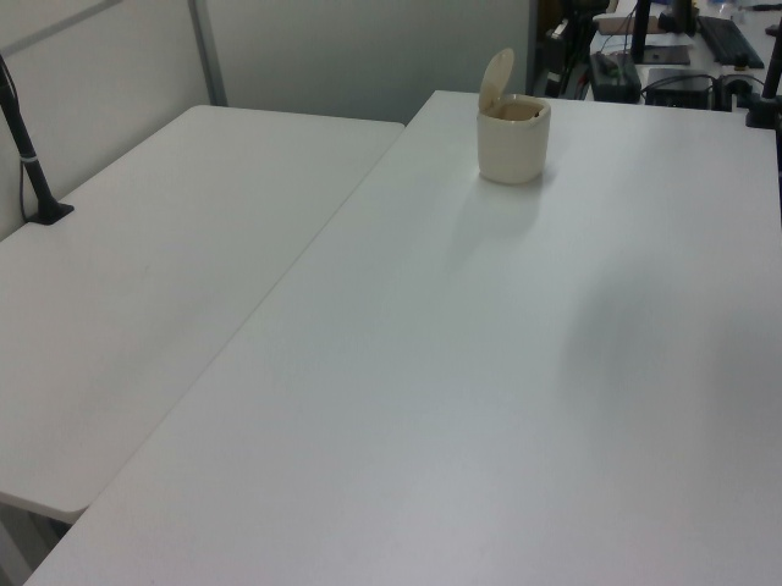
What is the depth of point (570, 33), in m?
0.993
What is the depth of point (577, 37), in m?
1.005
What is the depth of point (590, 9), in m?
0.971
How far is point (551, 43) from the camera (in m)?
0.986
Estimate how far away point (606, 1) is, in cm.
97.5
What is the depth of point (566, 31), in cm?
98.9
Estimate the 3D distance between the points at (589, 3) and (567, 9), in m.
0.029
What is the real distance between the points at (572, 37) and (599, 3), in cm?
5.4
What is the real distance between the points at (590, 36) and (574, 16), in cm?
8.9
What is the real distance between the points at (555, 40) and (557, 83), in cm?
8.0
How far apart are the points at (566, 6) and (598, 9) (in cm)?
4.1
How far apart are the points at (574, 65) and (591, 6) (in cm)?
10.1
